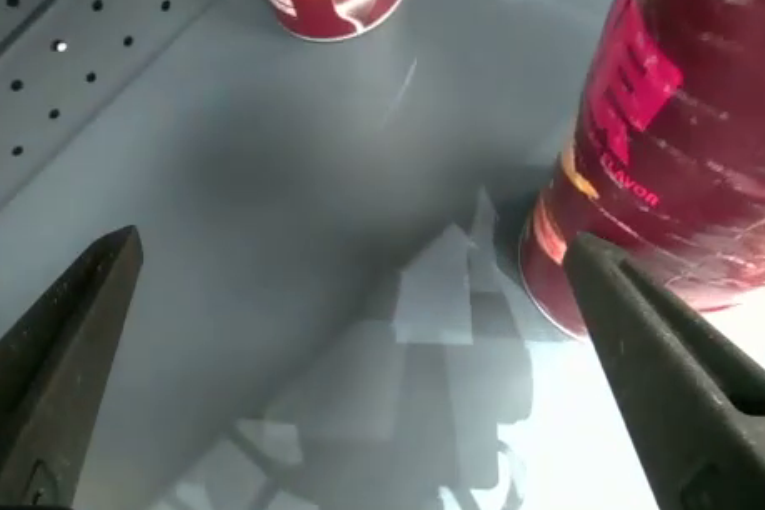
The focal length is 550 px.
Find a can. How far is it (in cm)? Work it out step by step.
Pixel: (330, 4)
Endpoints: (272, 6), (397, 6)
Size in pixels = 397 − 272 = 125 px
Physical size ≈ 5.2 cm
Distance from the camera = focal length × physical size / size in pixels = 550 × 5.2 / 125 = 22.9 cm
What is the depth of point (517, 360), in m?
0.180
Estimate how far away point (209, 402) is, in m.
0.199
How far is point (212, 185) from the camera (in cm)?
22.3
